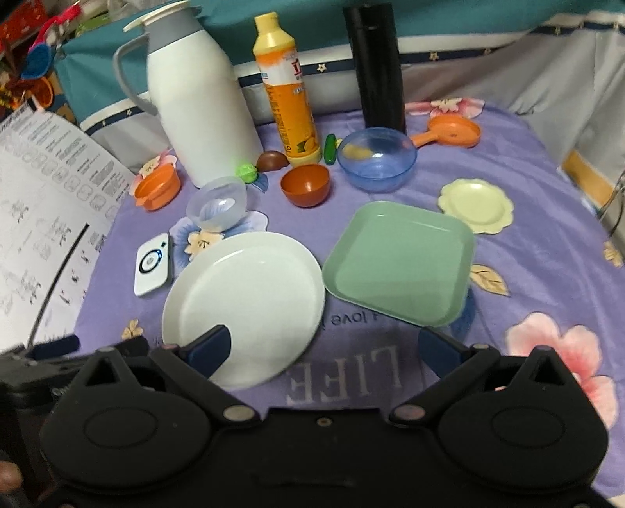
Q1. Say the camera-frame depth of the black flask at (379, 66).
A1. 32.1 cm

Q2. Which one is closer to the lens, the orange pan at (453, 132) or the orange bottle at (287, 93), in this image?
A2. the orange bottle

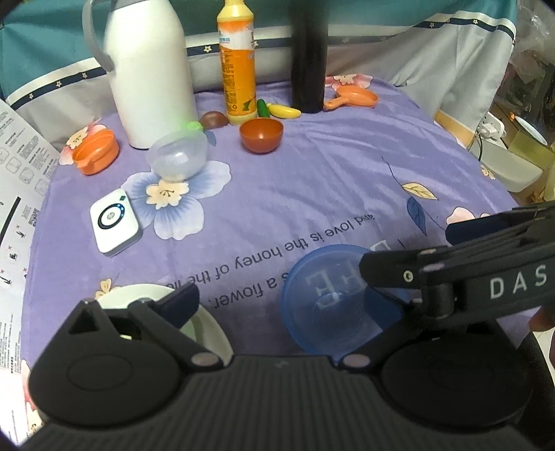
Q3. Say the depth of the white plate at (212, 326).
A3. 20.2 cm

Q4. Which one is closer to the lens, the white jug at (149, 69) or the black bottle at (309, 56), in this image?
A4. the white jug

